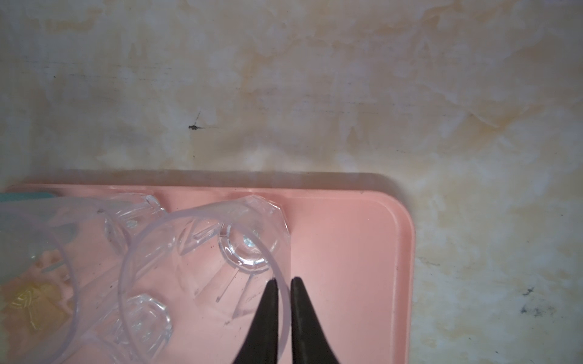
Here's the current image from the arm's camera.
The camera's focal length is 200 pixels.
left or right from the jaws to the salmon-pink plastic tray @ column 351, row 229 - Right.
the salmon-pink plastic tray @ column 351, row 229 depth along approach from fingertips - 73 mm.
